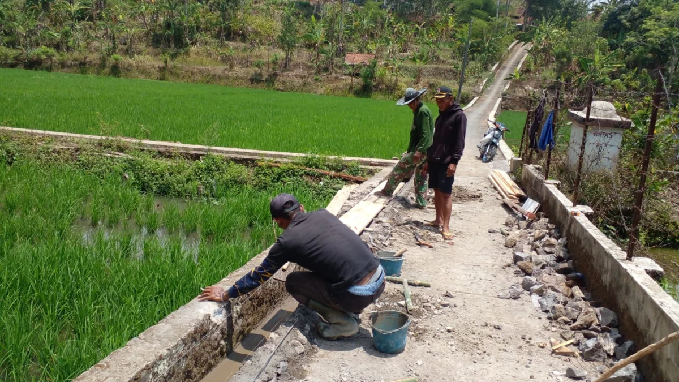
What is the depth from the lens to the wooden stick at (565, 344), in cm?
327.5
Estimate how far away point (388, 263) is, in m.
4.387
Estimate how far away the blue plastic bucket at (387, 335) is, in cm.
321.1
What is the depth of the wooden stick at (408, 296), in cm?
386.1
